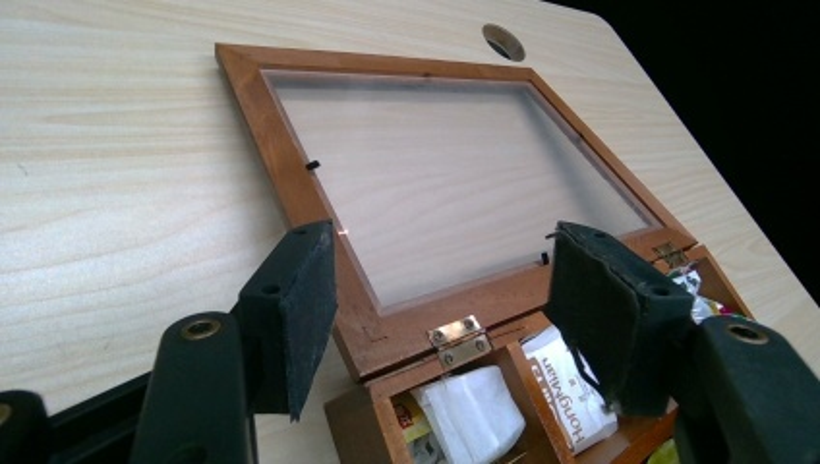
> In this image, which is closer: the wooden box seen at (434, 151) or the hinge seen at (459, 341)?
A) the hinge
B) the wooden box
A) the hinge
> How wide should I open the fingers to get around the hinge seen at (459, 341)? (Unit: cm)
1.5 cm.
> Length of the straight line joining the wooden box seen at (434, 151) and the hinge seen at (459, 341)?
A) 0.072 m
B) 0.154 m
B) 0.154 m
